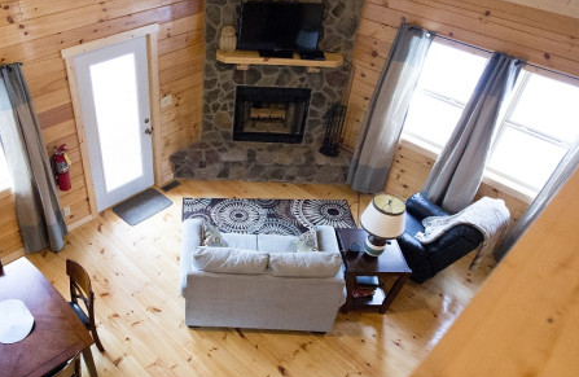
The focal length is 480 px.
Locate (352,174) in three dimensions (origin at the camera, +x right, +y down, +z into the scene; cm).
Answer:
(74, -16, 624)

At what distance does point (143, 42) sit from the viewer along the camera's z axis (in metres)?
4.83

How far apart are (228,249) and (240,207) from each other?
1.94 meters

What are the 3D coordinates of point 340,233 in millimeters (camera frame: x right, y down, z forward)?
(464, 456, 4850)

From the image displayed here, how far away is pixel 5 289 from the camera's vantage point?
3.26m

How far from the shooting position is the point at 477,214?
4.73 meters

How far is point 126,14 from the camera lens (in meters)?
4.48

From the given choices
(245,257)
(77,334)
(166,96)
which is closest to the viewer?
(77,334)

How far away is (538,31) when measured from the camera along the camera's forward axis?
478cm

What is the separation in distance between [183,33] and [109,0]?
106cm

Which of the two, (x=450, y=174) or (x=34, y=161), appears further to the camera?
(x=450, y=174)

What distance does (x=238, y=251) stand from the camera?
12.3 ft

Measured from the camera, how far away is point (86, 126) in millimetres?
4638

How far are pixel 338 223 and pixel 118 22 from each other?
320 centimetres

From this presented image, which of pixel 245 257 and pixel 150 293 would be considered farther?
pixel 150 293

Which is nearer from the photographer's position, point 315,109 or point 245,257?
point 245,257

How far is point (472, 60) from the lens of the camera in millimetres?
5552

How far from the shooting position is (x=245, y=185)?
20.0ft

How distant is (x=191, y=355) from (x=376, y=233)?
1.90 meters

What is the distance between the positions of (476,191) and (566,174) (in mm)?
838

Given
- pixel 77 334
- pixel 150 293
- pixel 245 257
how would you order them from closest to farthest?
pixel 77 334 < pixel 245 257 < pixel 150 293

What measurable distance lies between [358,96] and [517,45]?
1769 millimetres

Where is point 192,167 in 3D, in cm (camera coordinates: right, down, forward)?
(-124, -26, 593)
